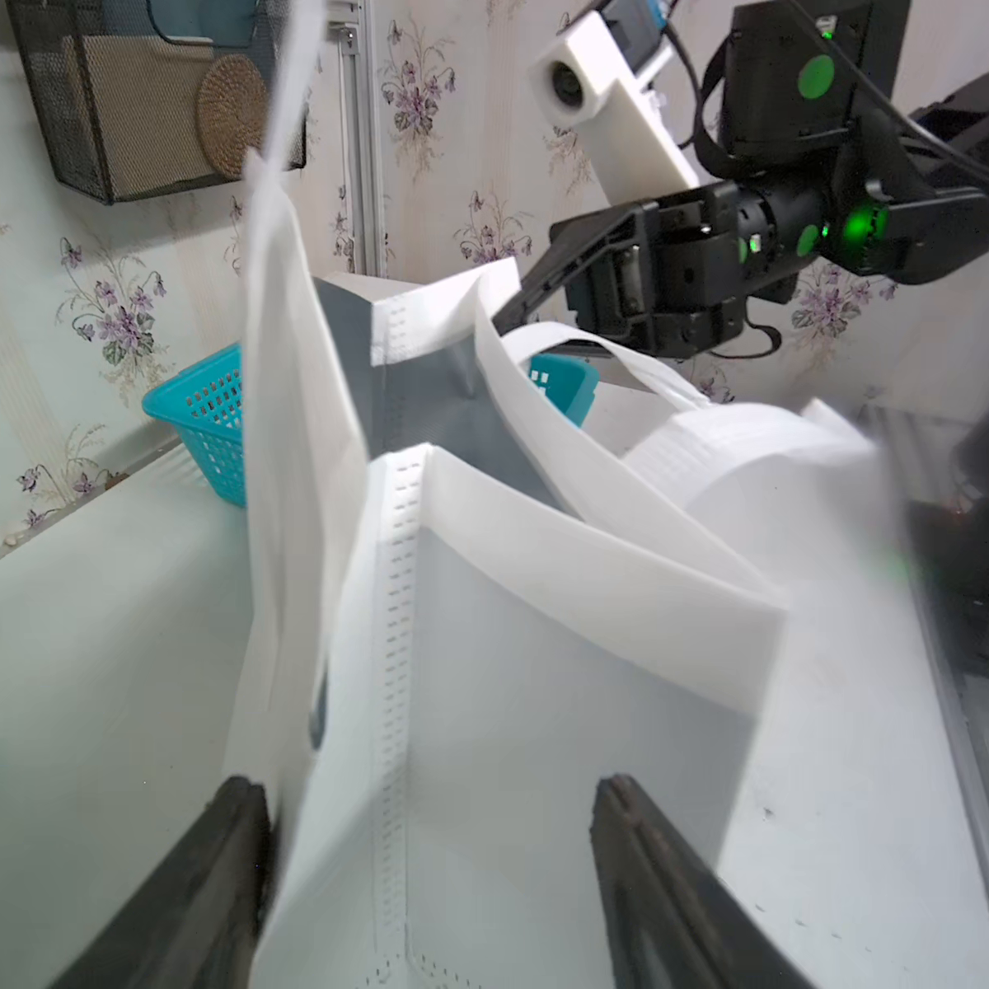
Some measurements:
Input: I need the approach-axis distance from the fingertips to the turquoise basket seen at [217, 444].
Output: 368 millimetres
Input: Left/right offset of the turquoise basket seen at [217, 444] with respect to the end effector?
Output: Left by 182 millimetres
